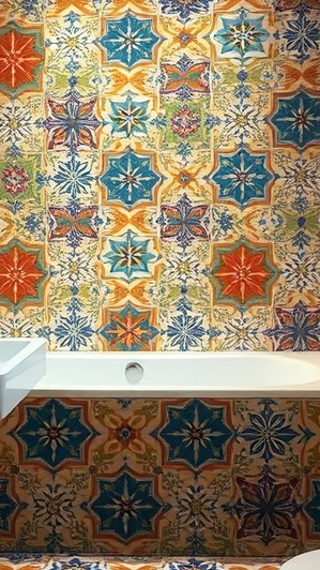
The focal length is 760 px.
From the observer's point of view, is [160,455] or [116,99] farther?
[116,99]

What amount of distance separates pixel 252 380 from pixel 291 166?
972 mm

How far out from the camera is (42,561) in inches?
106

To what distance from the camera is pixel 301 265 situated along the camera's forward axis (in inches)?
135

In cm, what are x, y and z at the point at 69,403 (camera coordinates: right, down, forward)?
(-33, 42, 273)

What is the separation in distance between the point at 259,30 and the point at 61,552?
2324 millimetres

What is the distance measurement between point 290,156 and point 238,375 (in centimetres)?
100

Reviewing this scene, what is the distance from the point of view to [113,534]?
9.03ft

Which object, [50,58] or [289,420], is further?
[50,58]

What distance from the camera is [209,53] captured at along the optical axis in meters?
3.37

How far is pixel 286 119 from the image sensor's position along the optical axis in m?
3.40

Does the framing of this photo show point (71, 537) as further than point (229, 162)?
No

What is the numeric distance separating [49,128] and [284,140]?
3.46 ft

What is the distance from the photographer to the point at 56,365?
11.0ft

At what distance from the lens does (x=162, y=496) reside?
274cm

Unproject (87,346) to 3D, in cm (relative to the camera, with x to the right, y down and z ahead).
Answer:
(-33, 28, 346)

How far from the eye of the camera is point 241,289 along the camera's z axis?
346 cm

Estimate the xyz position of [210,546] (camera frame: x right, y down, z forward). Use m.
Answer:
(0.18, 0.93, 2.75)

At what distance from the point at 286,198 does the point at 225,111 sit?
1.56ft

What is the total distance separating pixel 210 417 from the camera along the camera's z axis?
273 centimetres

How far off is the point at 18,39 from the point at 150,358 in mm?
1550
